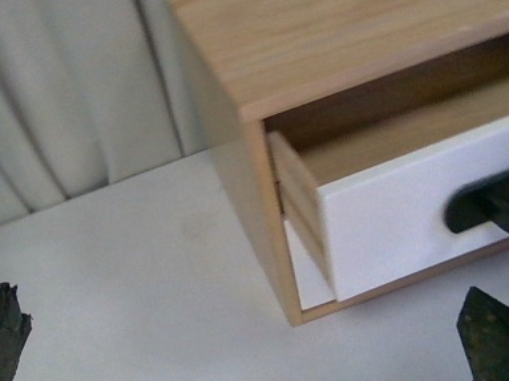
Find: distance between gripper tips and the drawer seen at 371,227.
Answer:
18 cm.
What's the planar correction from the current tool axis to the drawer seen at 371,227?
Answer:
Right by 8 cm, down by 7 cm.
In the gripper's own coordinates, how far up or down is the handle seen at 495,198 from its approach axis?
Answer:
Down by 6 cm.
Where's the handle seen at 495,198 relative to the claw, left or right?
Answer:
Right.
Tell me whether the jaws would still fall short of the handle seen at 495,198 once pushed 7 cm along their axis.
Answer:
Yes.
